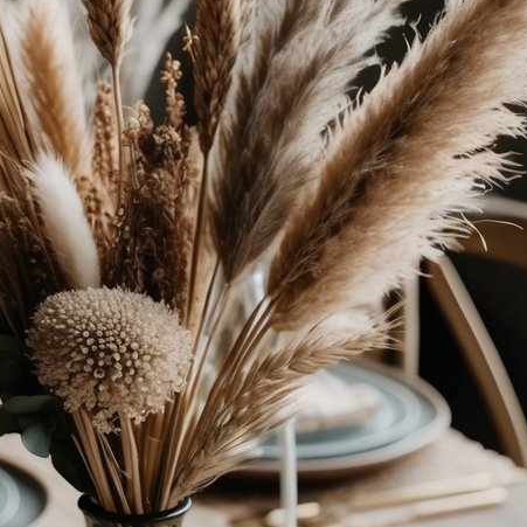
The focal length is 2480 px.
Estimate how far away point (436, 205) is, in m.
1.36
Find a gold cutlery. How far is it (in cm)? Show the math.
Position in the image: (374, 501)
Edges: (231, 524), (499, 479)
Size in the image = √((499 − 231)² + (524 − 479)²) = 272 px
True size ≈ 20.7 cm
Depth = focal length × true size / size in the image = 2480 × 20.7 / 272 = 188.7 cm
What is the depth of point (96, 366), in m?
1.32
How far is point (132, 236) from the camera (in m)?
1.39
